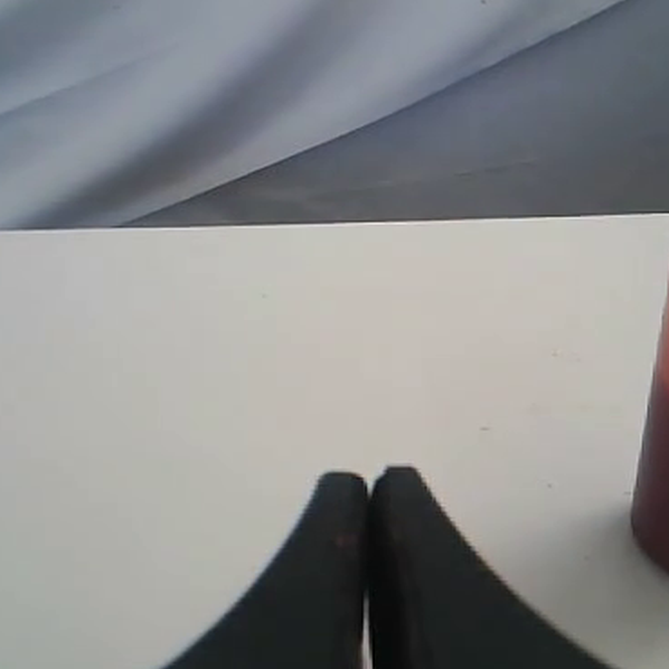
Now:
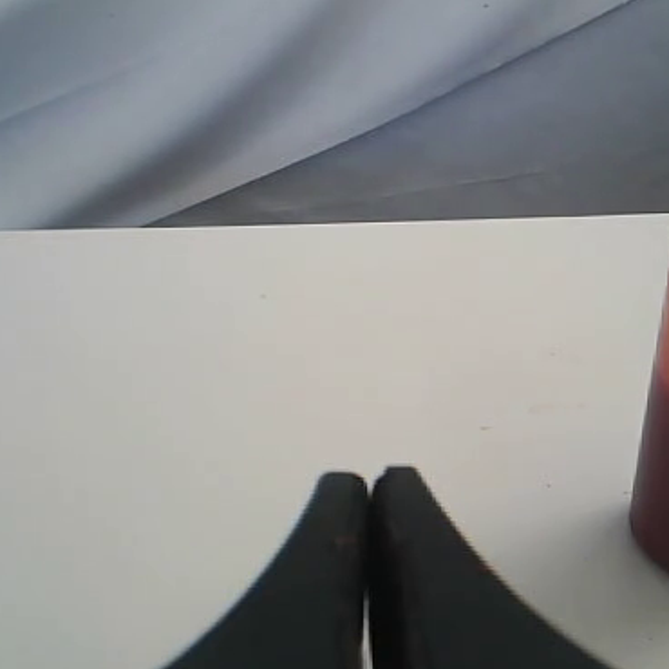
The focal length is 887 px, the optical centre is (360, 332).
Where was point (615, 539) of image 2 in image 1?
[616, 540]
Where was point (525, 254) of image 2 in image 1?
[524, 251]
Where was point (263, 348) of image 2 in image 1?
[261, 347]
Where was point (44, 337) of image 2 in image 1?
[41, 336]
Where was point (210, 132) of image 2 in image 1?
[207, 129]
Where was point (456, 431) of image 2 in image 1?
[456, 430]
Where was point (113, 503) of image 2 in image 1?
[111, 504]
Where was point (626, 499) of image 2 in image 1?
[627, 500]
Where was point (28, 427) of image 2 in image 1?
[26, 428]
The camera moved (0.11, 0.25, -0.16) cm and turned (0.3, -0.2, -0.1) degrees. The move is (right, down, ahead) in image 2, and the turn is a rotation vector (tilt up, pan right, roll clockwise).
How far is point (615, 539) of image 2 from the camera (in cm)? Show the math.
Match in image 1: (616, 540)
Lens distortion: small
Corrected for the turn = (616, 540) rotated by (-0.3, 0.2, 0.1) degrees = (619, 546)
Parallax in y = 546 − 539 = 7 px, too small to triangulate
Depth ≈ 39.2 cm
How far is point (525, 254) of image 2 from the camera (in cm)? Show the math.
Match in image 1: (524, 251)
Lens distortion: small
Corrected for the turn = (524, 251) rotated by (-0.3, 0.2, 0.1) degrees = (527, 256)
Parallax in x = 527 − 525 = 2 px, too small to triangulate
Depth ≈ 64.4 cm
